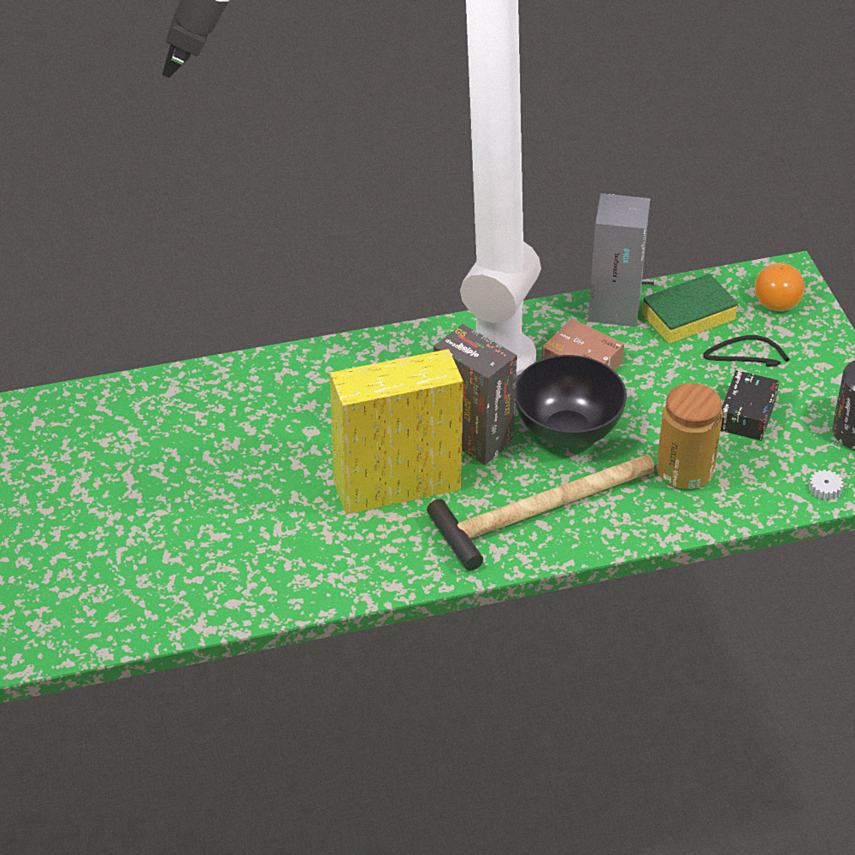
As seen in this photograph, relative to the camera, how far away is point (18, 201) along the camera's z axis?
457.3cm

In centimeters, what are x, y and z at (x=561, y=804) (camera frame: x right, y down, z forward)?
(21.5, 60.7, 348.8)

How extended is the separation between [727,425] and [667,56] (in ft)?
7.19

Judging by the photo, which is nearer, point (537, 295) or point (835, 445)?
point (835, 445)

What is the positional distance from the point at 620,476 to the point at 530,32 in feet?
7.79

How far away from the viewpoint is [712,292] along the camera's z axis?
10.195ft

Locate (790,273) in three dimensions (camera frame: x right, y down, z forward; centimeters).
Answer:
(51.7, -22.0, 309.1)

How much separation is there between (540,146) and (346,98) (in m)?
0.46

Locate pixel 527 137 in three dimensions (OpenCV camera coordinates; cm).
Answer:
(22.0, -63.5, 474.1)

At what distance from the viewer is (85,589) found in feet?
9.01

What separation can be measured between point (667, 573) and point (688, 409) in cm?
108.6

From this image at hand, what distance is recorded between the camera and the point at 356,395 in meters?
2.71

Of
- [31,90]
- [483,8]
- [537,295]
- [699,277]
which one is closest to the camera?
[483,8]

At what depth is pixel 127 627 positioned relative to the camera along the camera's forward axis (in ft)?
8.86

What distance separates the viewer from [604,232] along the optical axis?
299.1 cm

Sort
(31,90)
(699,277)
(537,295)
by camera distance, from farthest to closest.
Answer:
(31,90) → (537,295) → (699,277)

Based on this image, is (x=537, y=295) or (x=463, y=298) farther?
(x=537, y=295)

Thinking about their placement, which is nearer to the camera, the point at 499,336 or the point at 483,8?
the point at 483,8

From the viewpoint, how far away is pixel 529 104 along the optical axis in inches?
189.98

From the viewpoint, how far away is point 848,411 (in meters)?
2.89

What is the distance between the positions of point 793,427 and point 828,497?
0.14 metres

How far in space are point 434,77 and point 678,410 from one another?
7.415 ft

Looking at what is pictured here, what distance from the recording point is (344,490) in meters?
2.81
